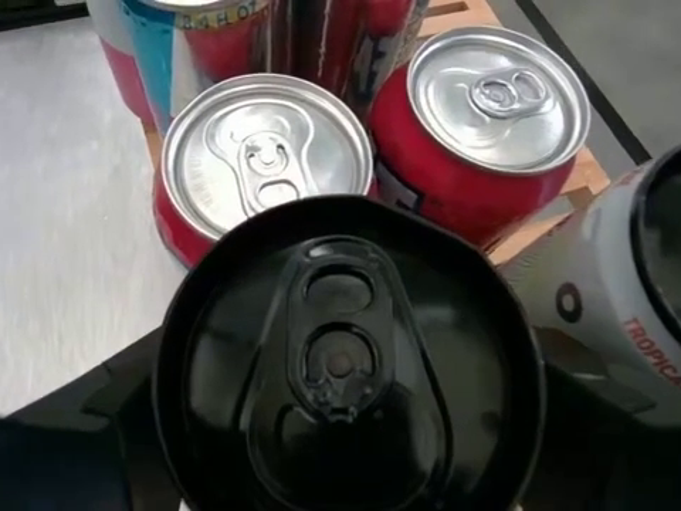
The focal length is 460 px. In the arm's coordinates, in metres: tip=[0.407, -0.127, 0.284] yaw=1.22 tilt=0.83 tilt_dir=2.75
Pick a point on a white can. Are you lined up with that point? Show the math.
White can: at (676, 298)
Spot straight below the gripper: (336, 333)
Offset right in the image ≈ 0.055 m
Offset up in the image ≈ -0.003 m
Image right, in the arm's axes = (cos(yaw), sin(yaw)) = (cos(1.22), sin(1.22)) = (0.344, 0.939)
Image up, in the arm's axes = (-sin(yaw), cos(yaw)) = (-0.939, 0.344)
Move = offset right × image right + offset up × image up = 0.055 × (0.344, 0.939) + (-0.003) × (-0.939, 0.344) = (0.022, 0.051) m
Goal = tip + move = (0.407, -0.127) + (0.022, 0.051) = (0.429, -0.076) m
Length of the move = √(0.022² + 0.051²) = 0.056 m
Lined up (within 0.02 m)? 0.056 ≥ 0.02, so no
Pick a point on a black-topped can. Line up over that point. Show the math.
Black-topped can: at (346, 355)
Spot straight below the gripper: (336, 333)
Offset right in the image ≈ -0.003 m
Offset up in the image ≈ -0.014 m
Image right, in the arm's axes = (cos(yaw), sin(yaw)) = (cos(1.22), sin(1.22)) = (0.344, 0.939)
Image up, in the arm's axes = (-sin(yaw), cos(yaw)) = (-0.939, 0.344)
Move = offset right × image right + offset up × image up = -0.003 × (0.344, 0.939) + (-0.014) × (-0.939, 0.344) = (0.012, -0.008) m
Goal = tip + move = (0.407, -0.127) + (0.012, -0.008) = (0.419, -0.135) m
Length of the move = √(0.012² + (-0.008)²) = 0.014 m
Lined up before the move (within 0.02 m)? 0.014 < 0.02, so yes
